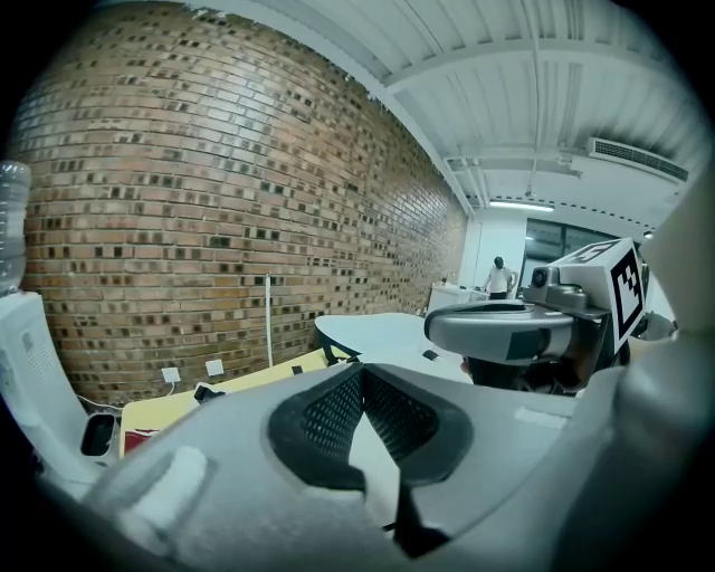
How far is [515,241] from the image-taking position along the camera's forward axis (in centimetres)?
286.5

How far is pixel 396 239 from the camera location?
156.5cm

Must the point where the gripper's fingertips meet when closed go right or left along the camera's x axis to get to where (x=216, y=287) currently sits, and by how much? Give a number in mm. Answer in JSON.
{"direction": "left", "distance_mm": 677}

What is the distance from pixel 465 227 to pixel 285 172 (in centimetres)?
398.2

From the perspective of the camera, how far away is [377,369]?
0.318 feet

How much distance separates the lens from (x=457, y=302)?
226.1 cm

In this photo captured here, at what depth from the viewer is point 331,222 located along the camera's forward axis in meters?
1.02

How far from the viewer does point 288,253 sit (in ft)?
2.87

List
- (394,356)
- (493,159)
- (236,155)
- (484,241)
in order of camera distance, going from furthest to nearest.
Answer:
(484,241), (493,159), (236,155), (394,356)

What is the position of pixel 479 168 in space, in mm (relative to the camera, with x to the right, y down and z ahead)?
(1674, -1586, 1802)

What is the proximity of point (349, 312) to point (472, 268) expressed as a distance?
3.55 m

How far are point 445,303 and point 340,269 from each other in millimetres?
1923

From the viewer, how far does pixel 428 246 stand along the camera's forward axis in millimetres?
2131

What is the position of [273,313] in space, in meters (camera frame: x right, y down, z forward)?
(-0.491, 0.183, 0.880)

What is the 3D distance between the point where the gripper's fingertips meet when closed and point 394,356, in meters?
0.26

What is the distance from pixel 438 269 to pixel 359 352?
2.37m

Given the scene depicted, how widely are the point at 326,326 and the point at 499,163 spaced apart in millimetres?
3140

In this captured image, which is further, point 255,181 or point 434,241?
point 434,241

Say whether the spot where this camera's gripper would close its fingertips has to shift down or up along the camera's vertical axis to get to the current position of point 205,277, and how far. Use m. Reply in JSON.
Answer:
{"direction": "up", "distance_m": 0.069}

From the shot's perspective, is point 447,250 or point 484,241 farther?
point 484,241

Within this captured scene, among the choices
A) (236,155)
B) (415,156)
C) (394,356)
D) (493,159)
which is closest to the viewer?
(394,356)

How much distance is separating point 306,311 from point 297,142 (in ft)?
3.27

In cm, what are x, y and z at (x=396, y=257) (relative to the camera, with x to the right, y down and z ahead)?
(35.1, -23.2, 162.4)

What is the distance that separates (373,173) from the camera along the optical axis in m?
1.18

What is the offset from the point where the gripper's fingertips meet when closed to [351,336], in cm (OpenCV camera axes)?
(-7.0, 33.8, 103.5)

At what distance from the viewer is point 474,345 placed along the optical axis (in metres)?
0.09

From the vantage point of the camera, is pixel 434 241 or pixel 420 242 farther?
pixel 434 241
